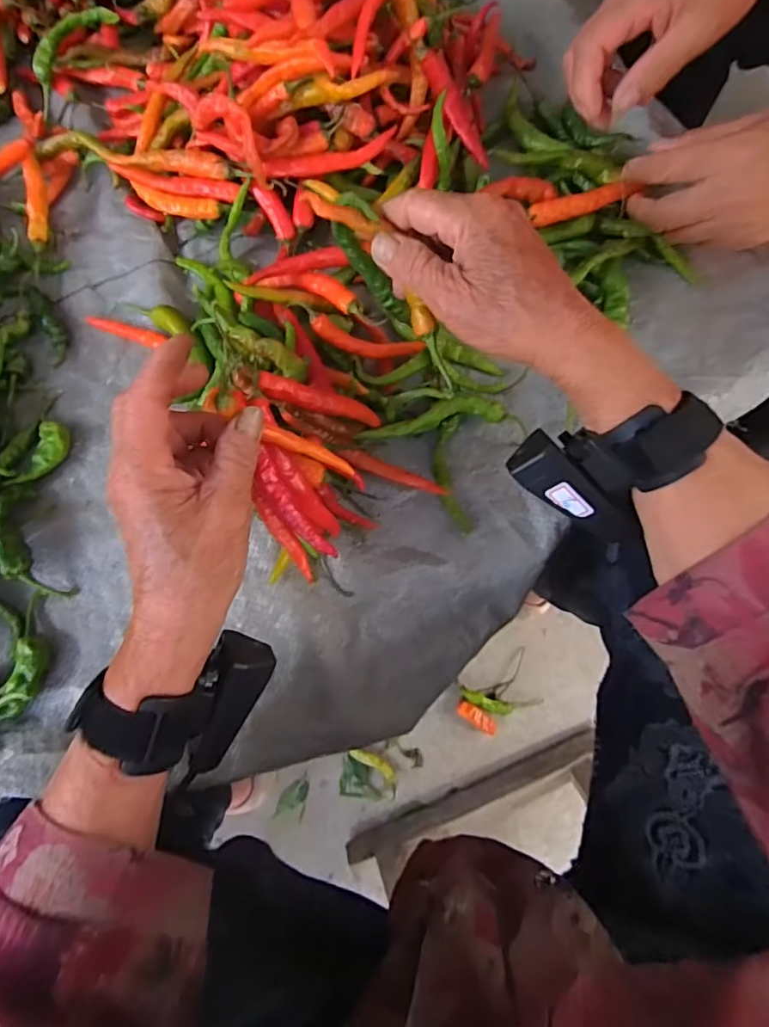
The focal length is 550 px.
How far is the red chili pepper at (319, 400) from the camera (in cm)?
35.0
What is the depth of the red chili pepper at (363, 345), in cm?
39.2
